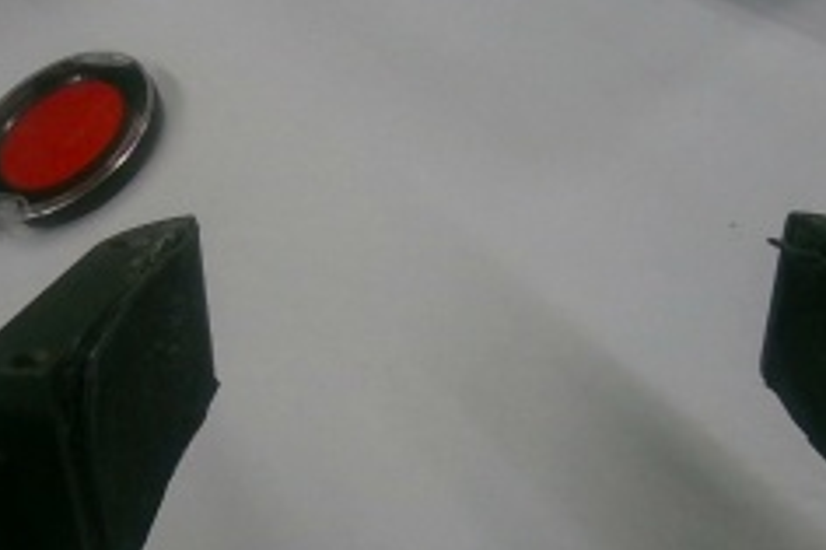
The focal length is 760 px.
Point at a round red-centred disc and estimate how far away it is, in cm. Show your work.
Position in the image: (64, 127)
Opposite edges: (6, 178), (120, 91)
Size in the image = √((120 − 6)² + (178 − 91)²) = 143 px
Real size ≈ 4.0 cm
Depth = focal length × real size ÷ size in the image = 760 × 4.0 ÷ 143 = 21.3 cm
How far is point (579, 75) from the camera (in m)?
0.187
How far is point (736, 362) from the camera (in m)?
0.139
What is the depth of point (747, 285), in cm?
14.6
